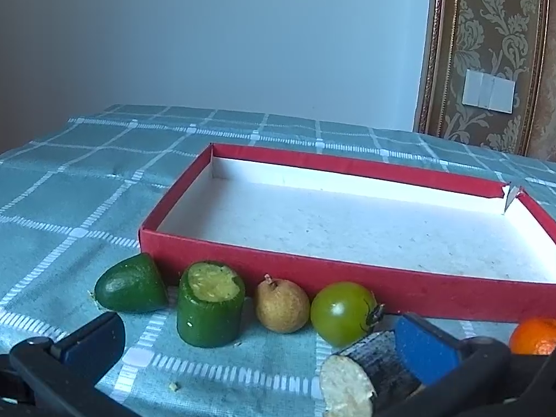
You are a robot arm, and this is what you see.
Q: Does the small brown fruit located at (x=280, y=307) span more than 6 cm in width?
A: Nope.
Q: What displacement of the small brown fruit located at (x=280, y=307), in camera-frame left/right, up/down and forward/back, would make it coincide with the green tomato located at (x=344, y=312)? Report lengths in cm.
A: Right 3.0 cm, down 0.0 cm, back 1.2 cm.
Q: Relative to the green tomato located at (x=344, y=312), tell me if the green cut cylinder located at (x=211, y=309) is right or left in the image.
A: Left.
